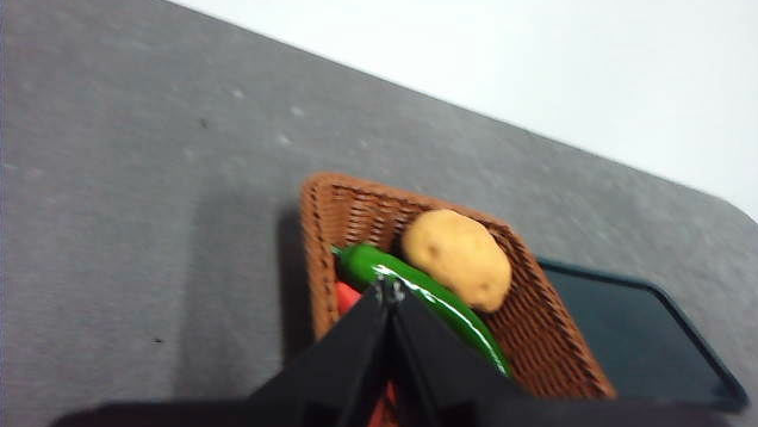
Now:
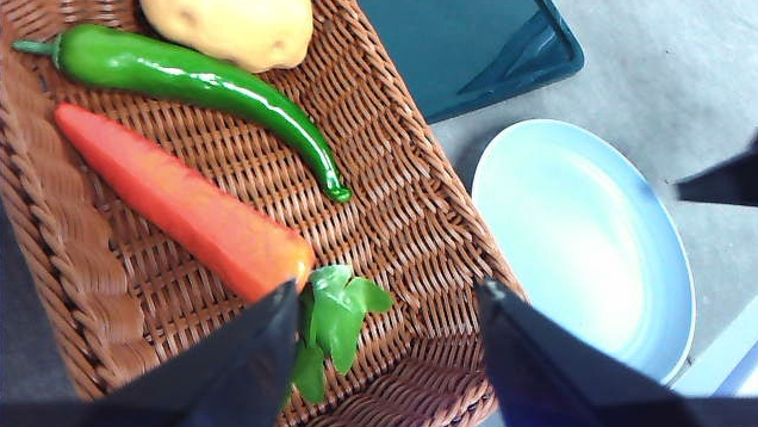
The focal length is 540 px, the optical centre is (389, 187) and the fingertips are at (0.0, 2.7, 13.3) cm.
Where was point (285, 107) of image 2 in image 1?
[482, 331]
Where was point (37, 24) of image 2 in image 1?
[333, 240]
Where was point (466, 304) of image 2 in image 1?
out of view
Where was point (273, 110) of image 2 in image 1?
[473, 330]
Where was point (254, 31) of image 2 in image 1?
[471, 270]
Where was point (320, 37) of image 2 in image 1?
[514, 298]
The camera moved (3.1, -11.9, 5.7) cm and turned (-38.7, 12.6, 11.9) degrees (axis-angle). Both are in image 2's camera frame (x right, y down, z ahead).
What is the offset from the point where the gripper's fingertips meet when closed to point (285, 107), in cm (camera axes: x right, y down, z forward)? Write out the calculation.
Same point in image 1: (482, 331)
Lens distortion: small
Corrected for the turn = (482, 331) rotated by (38.7, -12.6, -11.9) degrees = (349, -60)
Shift in y = -60 − 107 = -167 px
Pixels from centre = -60 − 187 = -247 px
Depth = (focal length × move down − pixels from centre × move ahead) ÷ shift = (540 × (-11.9) − (-247) × 5.7) ÷ (-167) = (-6426 − (-1407.9)) ÷ (-167) = -5018.1 ÷ (-167) = 30.0 cm
Right of the camera = (x − centre x) × depth ÷ focal length = (285 − 389) × 30.0 ÷ 540 = -5.8 cm
Down from the camera = (y − centre y) × depth ÷ focal length = (107 − 187) × 30.0 ÷ 540 = -4.4 cm
Offset = (right, down, depth) − fingertips = (-5.8, -4.4, 30.0) − (0.0, 2.7, 13.3) = (-5.8, -7.1, 16.7) cm
Between the fingers? no
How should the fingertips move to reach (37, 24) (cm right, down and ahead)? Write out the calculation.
Same point in image 1: (333, 240)
Lens distortion: small
Corrected for the turn = (333, 240) rotated by (38.7, -12.6, -11.9) degrees = (152, -142)
Shift in y = -142 − 24 = -166 px
Pixels from centre = -142 − 187 = -329 px
Depth = (focal length × move down − pixels from centre × move ahead) ÷ shift = (540 × (-11.9) − (-329) × 5.7) ÷ (-166) = (-6426 − (-1875.3)) ÷ (-166) = -4550.7 ÷ (-166) = 27.4 cm
Right of the camera ≈ -17.7 cm
Down from the camera ≈ -8.2 cm
Offset = (right, down, depth) − fingertips = (-17.7, -8.2, 27.4) − (0.0, 2.7, 13.3) = (-17.7, -10.9, 14.1) cm
Between the fingers? no
